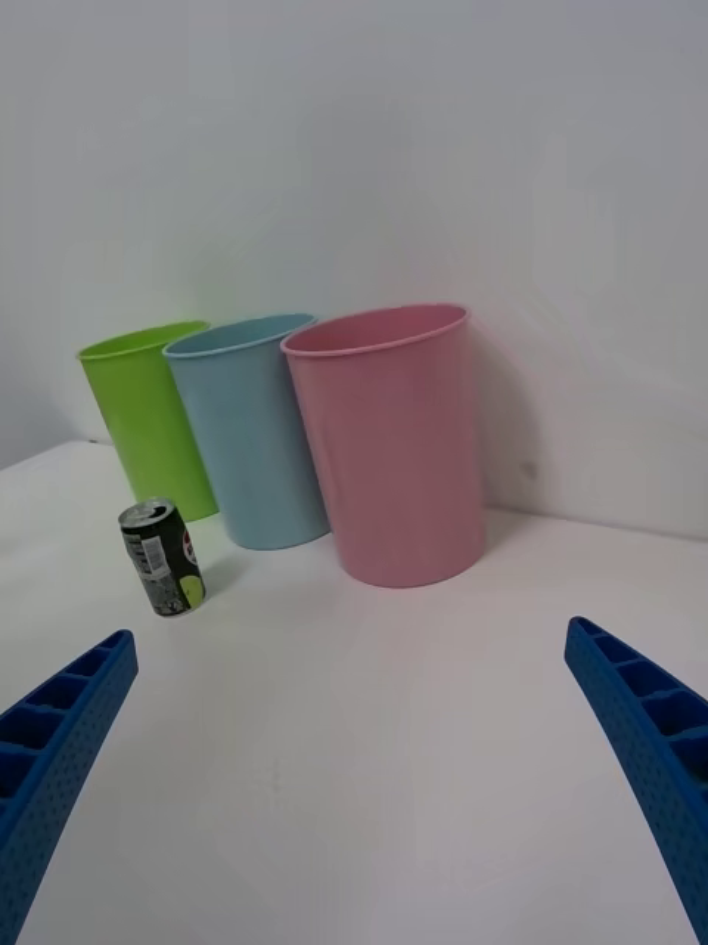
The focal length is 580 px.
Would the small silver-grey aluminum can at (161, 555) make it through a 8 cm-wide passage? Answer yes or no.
Yes.

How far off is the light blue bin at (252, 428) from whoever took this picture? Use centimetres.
Around 56.9 cm.

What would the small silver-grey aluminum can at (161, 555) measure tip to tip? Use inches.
Around 4.4 in.

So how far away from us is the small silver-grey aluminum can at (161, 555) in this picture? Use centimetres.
Around 52.3 cm.

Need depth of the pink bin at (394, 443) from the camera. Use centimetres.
Around 46.4 cm.

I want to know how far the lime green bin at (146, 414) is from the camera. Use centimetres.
Around 66.9 cm.

